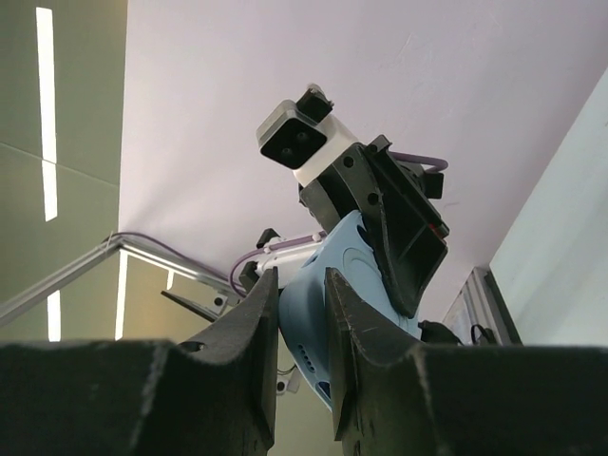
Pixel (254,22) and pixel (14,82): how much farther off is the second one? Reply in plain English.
It's 0.46 metres deeper.
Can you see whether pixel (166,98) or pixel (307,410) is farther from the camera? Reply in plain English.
It's pixel (307,410).
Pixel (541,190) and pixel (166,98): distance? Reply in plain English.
Roughly 0.82 metres.
